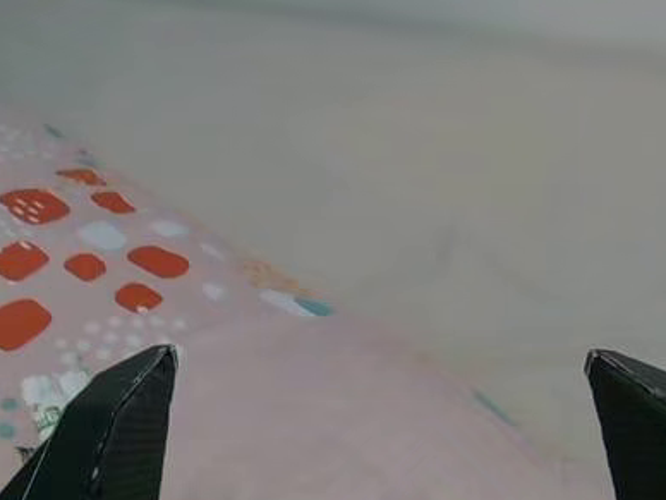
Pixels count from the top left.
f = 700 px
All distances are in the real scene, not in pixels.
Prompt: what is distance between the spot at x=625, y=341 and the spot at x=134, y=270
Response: About 36.4cm

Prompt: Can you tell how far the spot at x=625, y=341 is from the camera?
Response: About 52.4cm

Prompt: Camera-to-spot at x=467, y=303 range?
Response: About 55.2cm

